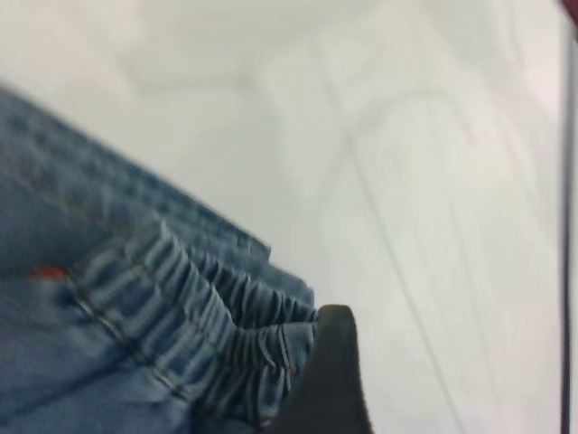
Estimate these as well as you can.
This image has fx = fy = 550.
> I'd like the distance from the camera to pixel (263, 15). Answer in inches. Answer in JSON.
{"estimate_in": 13.1}
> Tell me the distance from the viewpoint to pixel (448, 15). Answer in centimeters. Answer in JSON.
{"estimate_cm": 43.1}
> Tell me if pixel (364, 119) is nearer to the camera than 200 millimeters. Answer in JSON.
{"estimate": false}
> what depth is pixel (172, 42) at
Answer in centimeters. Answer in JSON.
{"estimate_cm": 29.6}
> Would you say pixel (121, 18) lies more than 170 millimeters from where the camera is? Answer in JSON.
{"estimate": true}
